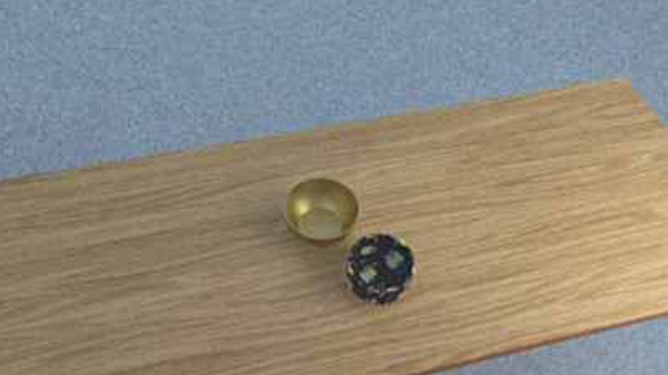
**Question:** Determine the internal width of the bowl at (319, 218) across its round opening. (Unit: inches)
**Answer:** approx. 5.0 inches

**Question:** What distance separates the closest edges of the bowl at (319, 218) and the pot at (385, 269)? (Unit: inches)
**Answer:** approx. 0.9 inches

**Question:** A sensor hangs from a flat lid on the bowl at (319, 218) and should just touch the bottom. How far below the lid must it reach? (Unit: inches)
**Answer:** approx. 2.1 inches

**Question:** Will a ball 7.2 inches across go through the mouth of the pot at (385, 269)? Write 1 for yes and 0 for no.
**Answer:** 0

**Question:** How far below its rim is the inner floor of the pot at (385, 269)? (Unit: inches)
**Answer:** approx. 2.0 inches

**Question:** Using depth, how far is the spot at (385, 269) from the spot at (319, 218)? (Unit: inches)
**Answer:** approx. 6.0 inches

